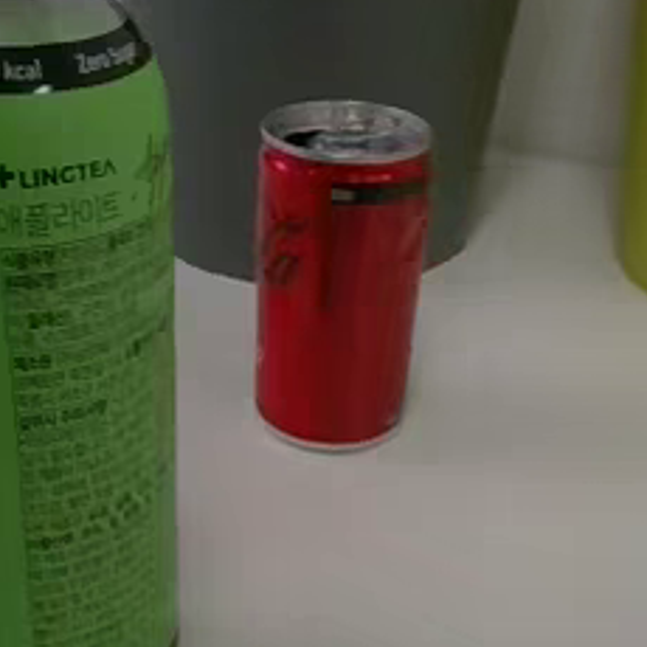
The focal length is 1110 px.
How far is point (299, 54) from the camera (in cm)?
41.5
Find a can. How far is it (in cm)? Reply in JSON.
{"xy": [341, 212], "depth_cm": 32.3}
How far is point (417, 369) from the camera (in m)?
0.41
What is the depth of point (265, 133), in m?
0.33
